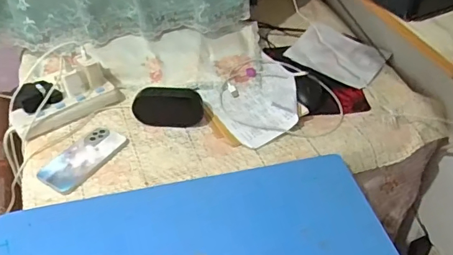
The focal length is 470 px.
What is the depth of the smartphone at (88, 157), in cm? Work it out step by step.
Opposite edges: (48, 186), (117, 133)
Actual size across the line of sight ~ 16.1 cm
Size in the image = sqrt((117 - 48)**2 + (186 - 133)**2) = 87 px
Depth = focal length * actual size / size in the image = 470 * 16.1 / 87 = 87.0 cm
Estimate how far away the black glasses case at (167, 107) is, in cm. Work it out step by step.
Opposite edges: (131, 106), (204, 108)
Actual size across the line of sight ~ 14.3 cm
Size in the image = sqrt((204 - 131)**2 + (108 - 106)**2) = 73 px
Depth = focal length * actual size / size in the image = 470 * 14.3 / 73 = 92.1 cm
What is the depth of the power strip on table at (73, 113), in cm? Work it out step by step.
Opposite edges: (13, 127), (123, 94)
Actual size across the line of sight ~ 22.9 cm
Size in the image = sqrt((123 - 13)**2 + (127 - 94)**2) = 115 px
Depth = focal length * actual size / size in the image = 470 * 22.9 / 115 = 93.6 cm
